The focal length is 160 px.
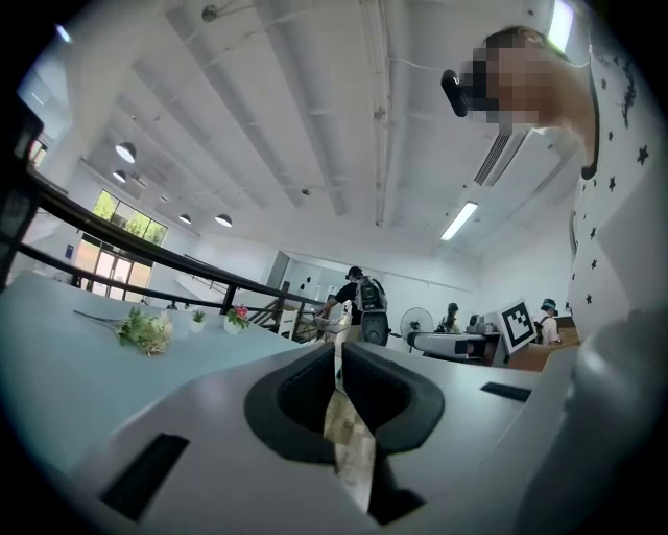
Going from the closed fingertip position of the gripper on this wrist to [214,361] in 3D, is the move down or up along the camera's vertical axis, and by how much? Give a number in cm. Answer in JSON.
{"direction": "down", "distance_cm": 24.7}

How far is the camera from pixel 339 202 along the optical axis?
166.30 inches

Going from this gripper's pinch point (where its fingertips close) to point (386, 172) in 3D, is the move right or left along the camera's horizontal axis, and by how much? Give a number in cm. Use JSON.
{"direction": "right", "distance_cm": 90.0}

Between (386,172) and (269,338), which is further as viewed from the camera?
(386,172)

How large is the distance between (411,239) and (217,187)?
644.3 cm

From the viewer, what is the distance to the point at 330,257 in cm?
447.0

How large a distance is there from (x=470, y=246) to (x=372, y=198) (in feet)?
9.599

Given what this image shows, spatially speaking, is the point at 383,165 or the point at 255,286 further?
the point at 383,165

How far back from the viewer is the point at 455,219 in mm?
2278

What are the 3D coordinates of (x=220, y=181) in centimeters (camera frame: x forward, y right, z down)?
(402.1, -363.9, -266.3)

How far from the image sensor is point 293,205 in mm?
4794

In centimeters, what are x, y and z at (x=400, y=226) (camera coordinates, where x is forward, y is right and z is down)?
(413.0, 181.4, -107.4)

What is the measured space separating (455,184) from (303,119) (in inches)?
111.59

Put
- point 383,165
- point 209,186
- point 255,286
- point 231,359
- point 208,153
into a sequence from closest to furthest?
point 231,359, point 255,286, point 383,165, point 208,153, point 209,186

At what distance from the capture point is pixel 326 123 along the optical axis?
2132mm

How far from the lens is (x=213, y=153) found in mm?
2979

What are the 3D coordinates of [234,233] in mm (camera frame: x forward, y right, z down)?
(5497, -3942, -1225)

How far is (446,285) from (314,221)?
165.96 inches

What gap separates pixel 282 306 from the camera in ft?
13.495

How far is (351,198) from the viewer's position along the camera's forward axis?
3.933 metres

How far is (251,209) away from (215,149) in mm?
2760

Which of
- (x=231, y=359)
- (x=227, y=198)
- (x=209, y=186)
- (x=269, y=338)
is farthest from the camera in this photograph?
(x=227, y=198)

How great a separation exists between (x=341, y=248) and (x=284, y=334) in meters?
3.224

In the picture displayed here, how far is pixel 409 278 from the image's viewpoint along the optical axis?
379.5cm

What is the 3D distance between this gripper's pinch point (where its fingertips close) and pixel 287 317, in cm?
166.7

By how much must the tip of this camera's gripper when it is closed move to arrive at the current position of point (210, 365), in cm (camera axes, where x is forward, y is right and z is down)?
(23.2, -37.2, 24.1)

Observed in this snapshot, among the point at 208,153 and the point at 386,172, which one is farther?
the point at 208,153
